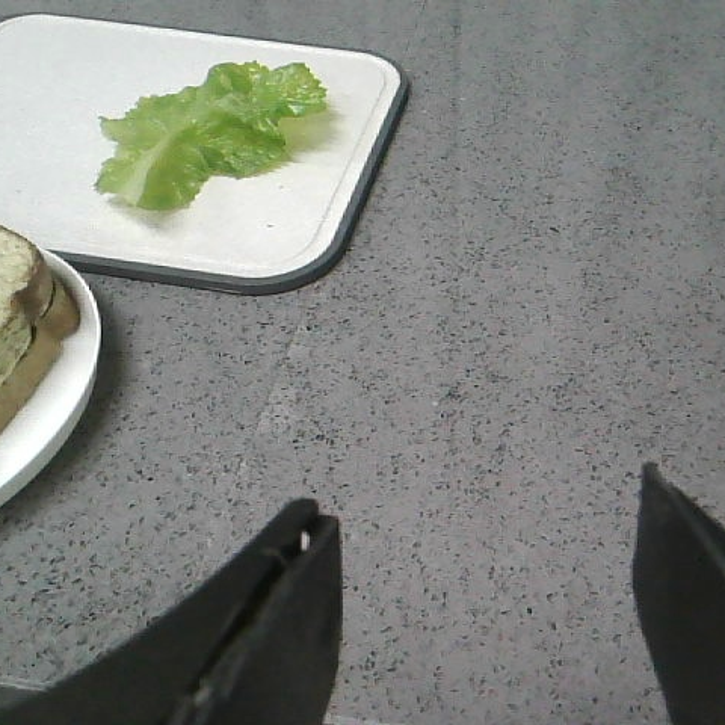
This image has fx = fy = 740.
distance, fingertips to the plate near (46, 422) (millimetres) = 272
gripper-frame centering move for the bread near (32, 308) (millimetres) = 194 left and 28 down
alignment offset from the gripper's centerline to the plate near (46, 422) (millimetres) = 184 left and 71 down
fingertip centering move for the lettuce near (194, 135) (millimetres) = 166 left and 32 up
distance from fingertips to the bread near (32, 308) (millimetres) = 287
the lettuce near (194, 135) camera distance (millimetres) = 437
